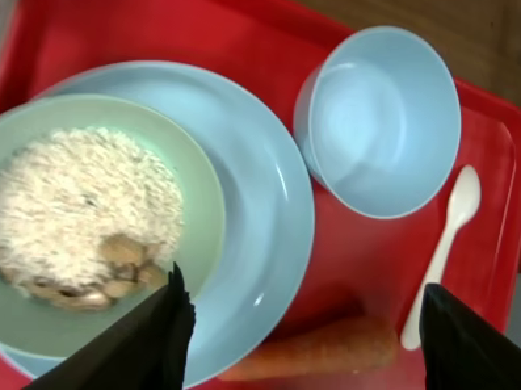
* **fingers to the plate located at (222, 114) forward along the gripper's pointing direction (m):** 0.17
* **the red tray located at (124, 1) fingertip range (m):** 0.21
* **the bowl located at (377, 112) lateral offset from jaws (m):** right: 0.05
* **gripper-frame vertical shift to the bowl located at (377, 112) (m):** down: 0.04
